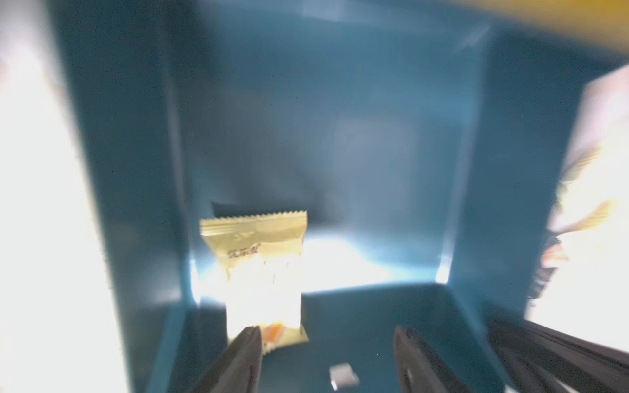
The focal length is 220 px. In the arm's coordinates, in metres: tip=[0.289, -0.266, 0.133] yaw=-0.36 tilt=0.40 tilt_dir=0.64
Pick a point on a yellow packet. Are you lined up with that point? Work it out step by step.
Yellow packet: pixel (254, 243)
Where the gripper would land: (300, 272)
Gap right in the image ≈ -0.027 m
Gap up in the image ≈ 0.022 m
Image right, in the arm's axes = (cos(yaw), sin(yaw)) = (cos(-0.36), sin(-0.36)) = (0.936, -0.352)
Image up, in the arm's axes = (-sin(yaw), cos(yaw)) = (0.352, 0.936)
Move = gap right * image right + gap up * image up = -0.027 * (0.936, -0.352) + 0.022 * (0.352, 0.936) = (-0.018, 0.030) m
Target = tip + move = (0.289, -0.266) + (-0.018, 0.030) = (0.271, -0.236) m
Distance to move = sqrt((-0.018)^2 + 0.030^2) = 0.035 m
Lined up (within 0.02 m)? 0.035 >= 0.02, so no
